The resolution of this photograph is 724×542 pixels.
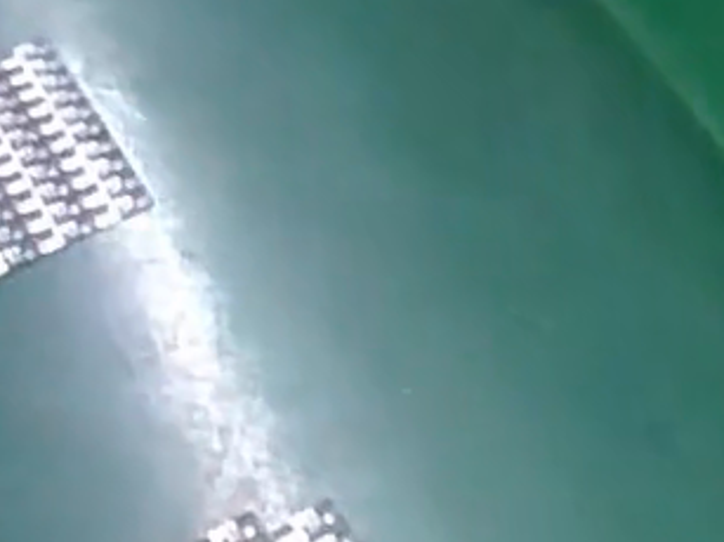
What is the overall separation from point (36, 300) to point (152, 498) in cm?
8.1

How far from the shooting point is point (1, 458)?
420 millimetres

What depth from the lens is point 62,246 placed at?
47.2 cm

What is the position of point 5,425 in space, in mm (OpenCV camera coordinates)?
(-103, 45, 426)

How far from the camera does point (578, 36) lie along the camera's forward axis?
1.649ft

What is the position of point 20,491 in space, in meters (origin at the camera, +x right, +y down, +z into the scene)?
(-0.096, 0.062, 0.413)

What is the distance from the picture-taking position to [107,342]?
44.3 cm

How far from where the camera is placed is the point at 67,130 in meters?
0.502

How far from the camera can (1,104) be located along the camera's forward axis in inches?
20.08

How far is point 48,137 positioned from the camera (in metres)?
0.501

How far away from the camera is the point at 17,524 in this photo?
1.336 feet

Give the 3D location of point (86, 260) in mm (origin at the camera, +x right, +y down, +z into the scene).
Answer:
(-87, -3, 464)

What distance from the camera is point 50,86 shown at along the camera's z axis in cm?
51.2
